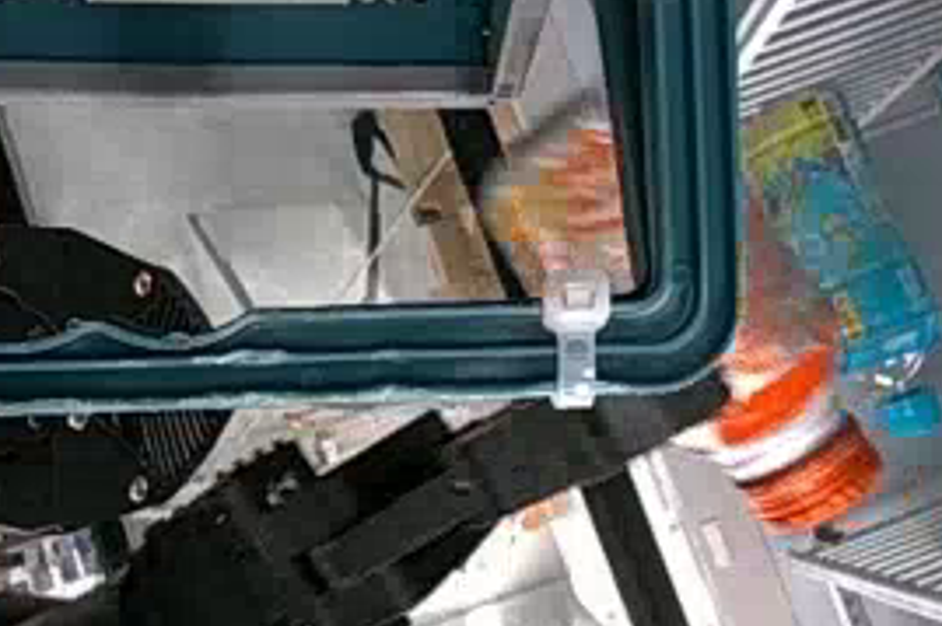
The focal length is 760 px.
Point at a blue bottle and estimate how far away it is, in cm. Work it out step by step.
Location: (800, 138)
Endpoints: (781, 107), (932, 431)
Size in the image = sqrt((932 - 781)**2 + (431 - 107)**2) = 357 px
Physical size ~ 20.1 cm
Depth = focal length * physical size / size in the image = 760 * 20.1 / 357 = 42.8 cm
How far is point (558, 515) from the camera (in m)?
0.619
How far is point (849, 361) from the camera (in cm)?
42.5
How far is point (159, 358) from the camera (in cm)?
9.2
